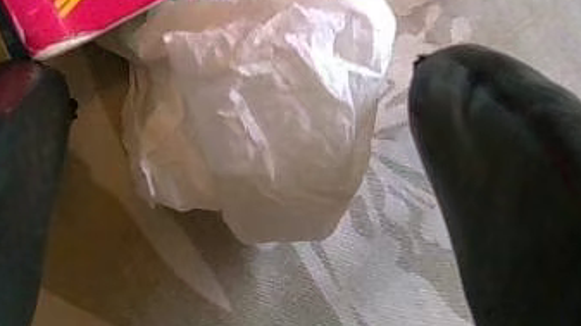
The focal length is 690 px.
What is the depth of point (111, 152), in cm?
11.6
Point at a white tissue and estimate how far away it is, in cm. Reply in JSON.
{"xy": [257, 71], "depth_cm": 9.4}
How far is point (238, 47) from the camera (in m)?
0.10
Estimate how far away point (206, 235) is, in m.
0.12
